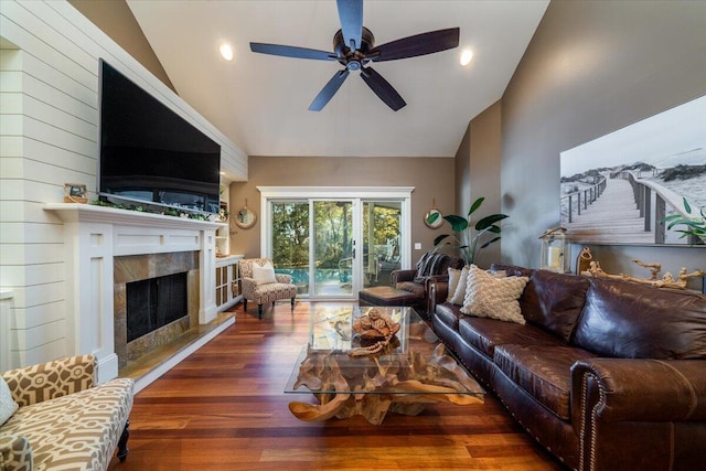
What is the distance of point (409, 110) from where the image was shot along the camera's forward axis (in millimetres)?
4387

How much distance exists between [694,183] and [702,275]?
2.01 feet

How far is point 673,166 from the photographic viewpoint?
6.25 ft

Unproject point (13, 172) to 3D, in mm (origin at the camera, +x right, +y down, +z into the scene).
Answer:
(-2105, -390, 1665)

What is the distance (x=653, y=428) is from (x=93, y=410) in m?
2.53

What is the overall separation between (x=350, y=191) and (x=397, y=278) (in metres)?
1.89

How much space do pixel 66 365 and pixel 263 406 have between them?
1.17 metres

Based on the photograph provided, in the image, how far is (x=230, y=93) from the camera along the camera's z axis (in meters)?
4.02

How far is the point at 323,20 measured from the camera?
3180 millimetres

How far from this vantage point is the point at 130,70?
2.48 metres

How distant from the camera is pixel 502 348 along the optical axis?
1903 millimetres

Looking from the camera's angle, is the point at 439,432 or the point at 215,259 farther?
the point at 215,259

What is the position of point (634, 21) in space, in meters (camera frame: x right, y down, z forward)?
(2.28, -1.73, 2.17)

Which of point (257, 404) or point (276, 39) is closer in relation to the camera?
point (257, 404)

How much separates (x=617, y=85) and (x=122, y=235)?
4.43 metres

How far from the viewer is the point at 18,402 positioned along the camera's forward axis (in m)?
1.31

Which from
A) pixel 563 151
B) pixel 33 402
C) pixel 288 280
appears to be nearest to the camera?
pixel 33 402

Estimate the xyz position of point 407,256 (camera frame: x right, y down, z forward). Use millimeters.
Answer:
(1079, 414, 5301)

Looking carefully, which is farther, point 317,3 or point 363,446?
point 317,3

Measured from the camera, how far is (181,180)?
2.89 meters

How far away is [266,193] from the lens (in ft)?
17.1

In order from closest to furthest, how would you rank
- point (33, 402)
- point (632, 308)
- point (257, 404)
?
point (33, 402), point (632, 308), point (257, 404)

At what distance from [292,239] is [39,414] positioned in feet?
13.7
